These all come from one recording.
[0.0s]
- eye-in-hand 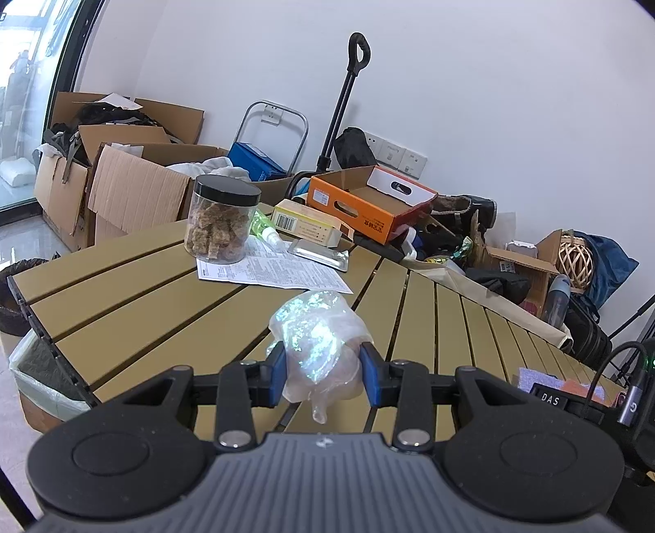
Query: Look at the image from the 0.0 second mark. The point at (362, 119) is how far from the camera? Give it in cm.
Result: 105.1
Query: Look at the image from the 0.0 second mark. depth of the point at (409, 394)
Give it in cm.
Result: 7.9
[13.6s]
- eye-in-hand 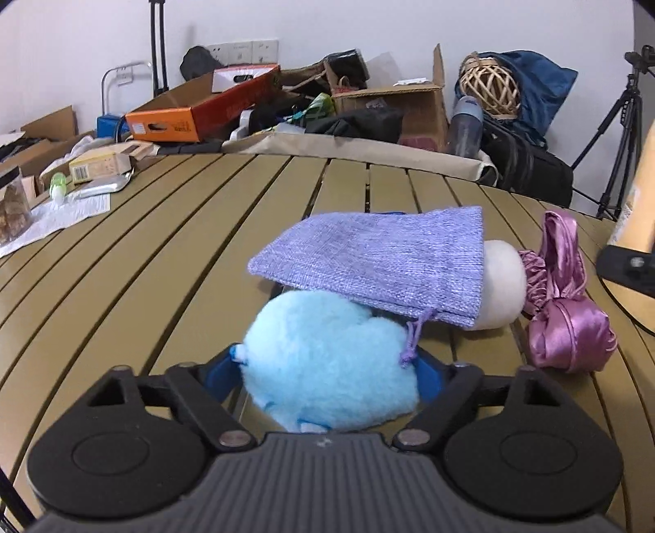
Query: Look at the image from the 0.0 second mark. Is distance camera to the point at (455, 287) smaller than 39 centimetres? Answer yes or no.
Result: No
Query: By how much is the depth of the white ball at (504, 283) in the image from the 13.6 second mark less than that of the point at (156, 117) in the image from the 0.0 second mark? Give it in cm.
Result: 107.5
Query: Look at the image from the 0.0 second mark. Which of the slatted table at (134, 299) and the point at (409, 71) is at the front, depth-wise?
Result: slatted table at (134, 299)
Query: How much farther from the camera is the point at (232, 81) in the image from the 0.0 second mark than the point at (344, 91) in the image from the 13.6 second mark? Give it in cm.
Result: 44.8
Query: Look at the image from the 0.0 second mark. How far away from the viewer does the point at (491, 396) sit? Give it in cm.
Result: 7.8
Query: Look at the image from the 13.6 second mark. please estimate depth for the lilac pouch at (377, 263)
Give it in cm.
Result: 18.3
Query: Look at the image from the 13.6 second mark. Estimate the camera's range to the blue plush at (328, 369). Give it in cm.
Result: 11.5
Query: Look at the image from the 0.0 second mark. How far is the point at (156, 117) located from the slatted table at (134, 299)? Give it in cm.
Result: 145.0
